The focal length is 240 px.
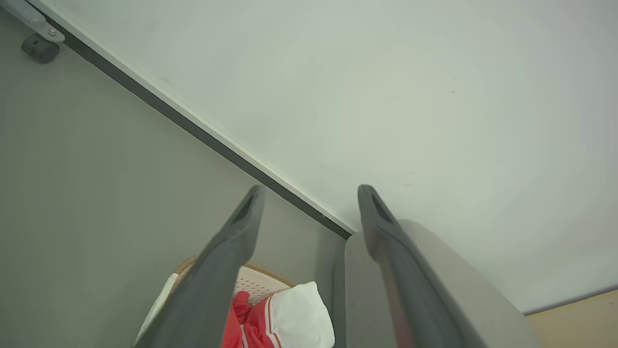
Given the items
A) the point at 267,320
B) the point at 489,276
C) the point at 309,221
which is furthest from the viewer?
the point at 489,276

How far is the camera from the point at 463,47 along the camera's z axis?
0.500 m

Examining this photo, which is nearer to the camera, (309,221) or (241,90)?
(241,90)

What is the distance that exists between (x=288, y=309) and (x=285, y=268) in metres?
0.213

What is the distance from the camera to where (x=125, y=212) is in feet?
1.517

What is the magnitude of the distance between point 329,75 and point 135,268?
0.578 meters

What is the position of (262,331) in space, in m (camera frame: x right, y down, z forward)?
(-0.094, 0.283, 0.446)

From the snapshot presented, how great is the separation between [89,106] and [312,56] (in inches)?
20.59

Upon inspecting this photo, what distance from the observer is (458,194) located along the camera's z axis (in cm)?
76.1

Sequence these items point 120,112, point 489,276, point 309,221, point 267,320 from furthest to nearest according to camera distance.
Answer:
1. point 489,276
2. point 309,221
3. point 120,112
4. point 267,320

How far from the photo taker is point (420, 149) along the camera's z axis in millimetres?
666

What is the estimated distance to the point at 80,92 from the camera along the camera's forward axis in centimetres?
50.7

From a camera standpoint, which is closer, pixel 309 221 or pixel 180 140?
pixel 180 140

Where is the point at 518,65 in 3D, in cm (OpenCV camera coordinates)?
(47.3, -27.4, 51.0)

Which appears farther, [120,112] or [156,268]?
[120,112]

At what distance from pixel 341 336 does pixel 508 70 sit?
0.746 metres

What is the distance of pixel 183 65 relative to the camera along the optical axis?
0.558 meters

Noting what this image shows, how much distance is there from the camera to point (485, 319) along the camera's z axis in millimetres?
550

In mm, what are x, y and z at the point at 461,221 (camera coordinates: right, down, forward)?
(545, 131, 835)

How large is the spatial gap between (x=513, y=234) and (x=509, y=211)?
140mm

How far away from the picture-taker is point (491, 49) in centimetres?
49.6

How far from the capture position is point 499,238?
2.899ft

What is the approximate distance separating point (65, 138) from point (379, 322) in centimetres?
76.1
